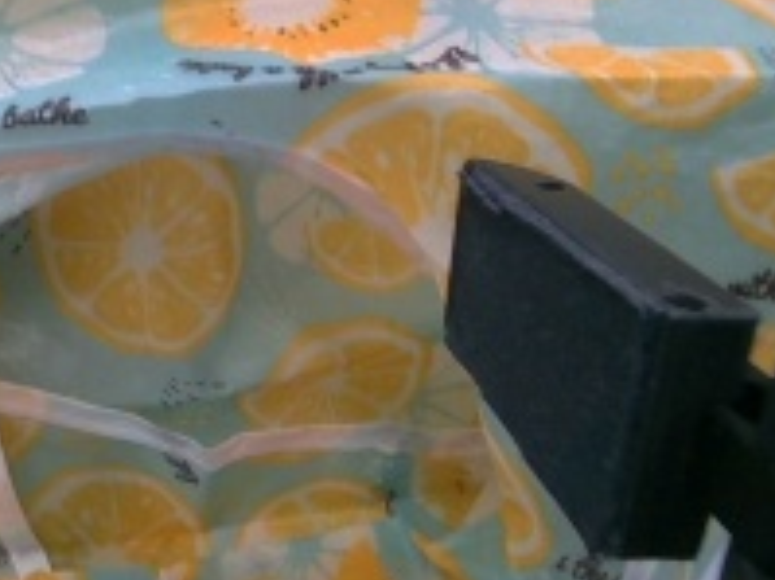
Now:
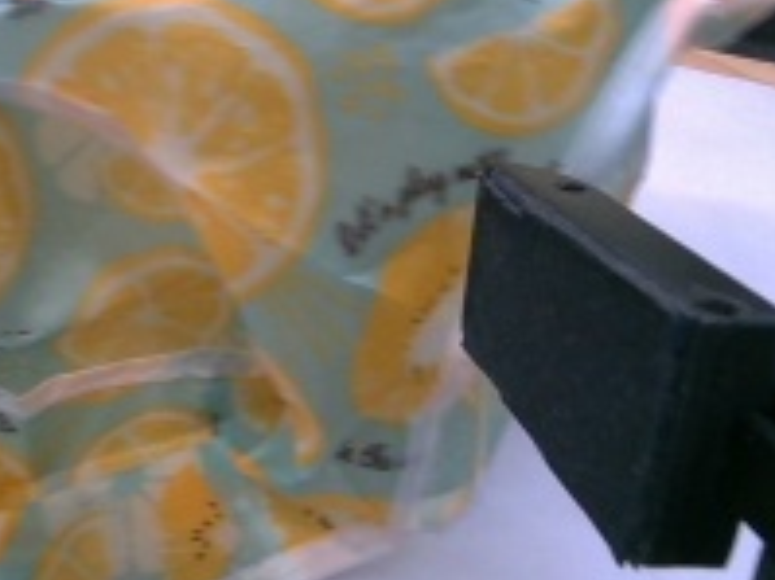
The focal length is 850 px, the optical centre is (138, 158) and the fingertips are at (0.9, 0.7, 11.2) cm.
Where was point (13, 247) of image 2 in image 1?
[221, 299]
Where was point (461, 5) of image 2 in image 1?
[753, 116]
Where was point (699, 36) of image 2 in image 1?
out of view
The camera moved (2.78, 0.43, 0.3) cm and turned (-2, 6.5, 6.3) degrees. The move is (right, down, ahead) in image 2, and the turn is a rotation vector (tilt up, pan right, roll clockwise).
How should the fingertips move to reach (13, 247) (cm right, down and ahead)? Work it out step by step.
Same point in image 1: (221, 299)
Lens distortion: small
Corrected for the turn = (221, 299) rotated by (2, -6.5, -6.3) degrees = (137, 263)
Shift in x = 137 - 13 = 124 px
Pixels from centre = 137 - 138 = -1 px
Depth = (focal length * move right - pixels from centre * move ahead) / shift = (850 * 2.78 - (-1) * 0.3) / 124 = (2363 - (-0.3)) / 124 = 2363.3 / 124 = 19.1 cm
Right of the camera = (x - centre x) * depth / focal length = (13 - 138) * 19.1 / 850 = -2.8 cm
Down from the camera = (y - centre y) * depth / focal length = (247 - 158) * 19.1 / 850 = 2.0 cm
From the fingertips = (right, down, depth) - fingertips = (-2.8, 2.0, 19.1) - (0.9, 0.7, 11.2) = (-3.7, 1.3, 7.9) cm
Between the fingers? no
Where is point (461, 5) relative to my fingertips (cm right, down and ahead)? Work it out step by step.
Same point in image 1: (753, 116)
Lens distortion: small
Corrected for the turn = (753, 116) rotated by (2, -6.5, -6.3) degrees = (610, 32)
Shift in x = 610 - 461 = 149 px
Pixels from centre = 610 - 138 = 472 px
Depth = (focal length * move right - pixels from centre * move ahead) / shift = (850 * 2.78 - 472 * 0.3) / 149 = (2363 - 141.6) / 149 = 2221.4 / 149 = 14.9 cm
Right of the camera = (x - centre x) * depth / focal length = (461 - 138) * 14.9 / 850 = 5.7 cm
Down from the camera = (y - centre y) * depth / focal length = (5 - 158) * 14.9 / 850 = -2.7 cm
From the fingertips = (right, down, depth) - fingertips = (5.7, -2.7, 14.9) - (0.9, 0.7, 11.2) = (4.8, -3.4, 3.7) cm
Between the fingers? no
